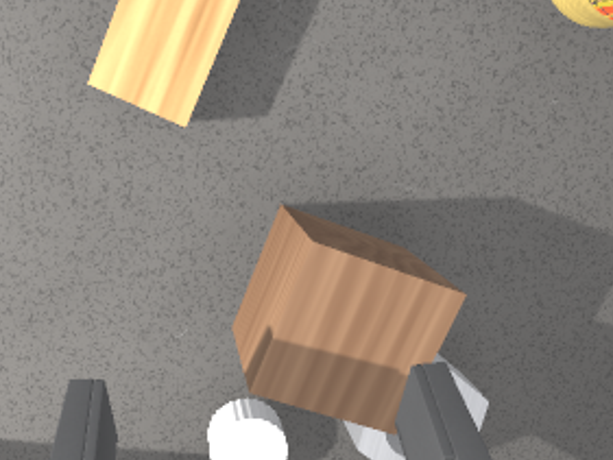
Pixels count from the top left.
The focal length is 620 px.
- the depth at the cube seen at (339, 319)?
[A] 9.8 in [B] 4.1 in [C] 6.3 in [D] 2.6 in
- [C]
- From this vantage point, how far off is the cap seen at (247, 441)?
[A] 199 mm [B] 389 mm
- [A]
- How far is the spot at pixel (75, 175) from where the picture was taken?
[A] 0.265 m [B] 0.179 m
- [B]
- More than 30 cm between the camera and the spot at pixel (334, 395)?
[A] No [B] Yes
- [A]
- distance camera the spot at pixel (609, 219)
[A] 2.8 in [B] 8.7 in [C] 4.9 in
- [B]
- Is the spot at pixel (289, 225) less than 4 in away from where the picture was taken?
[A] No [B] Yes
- [A]
